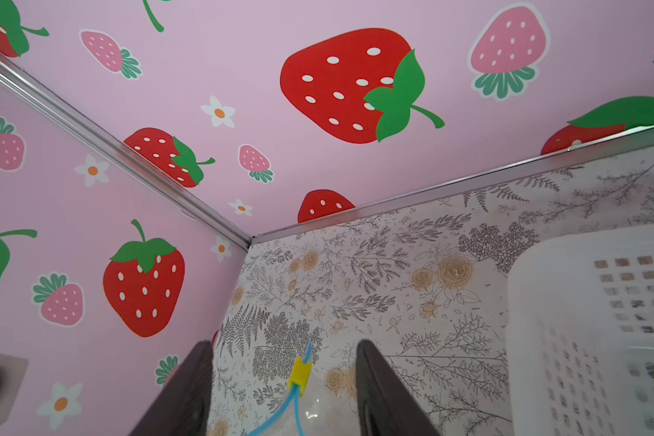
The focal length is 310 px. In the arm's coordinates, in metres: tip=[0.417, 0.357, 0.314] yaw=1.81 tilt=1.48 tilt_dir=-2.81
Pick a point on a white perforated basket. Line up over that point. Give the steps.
White perforated basket: at (616, 325)
Going straight down, the gripper lands: below the picture
Offset right in the picture: about 0.104 m
Offset up in the picture: about 0.090 m
Picture right, in the arm's axes = (cos(yaw), sin(yaw)) = (cos(1.81), sin(1.81)) = (-0.237, 0.972)
Picture up, in the arm's axes = (-sin(yaw), cos(yaw)) = (-0.972, -0.237)
Move = offset right * picture right + offset up * picture up = 0.104 * (-0.237, 0.972) + 0.090 * (-0.972, -0.237) = (-0.112, 0.080) m
Goal = tip + move = (0.417, 0.357) + (-0.112, 0.080) = (0.305, 0.437) m
Length of the move = sqrt((-0.112)^2 + 0.080^2) = 0.138 m
Lined up before moving (within 0.02 m)? 0.138 >= 0.02, so no
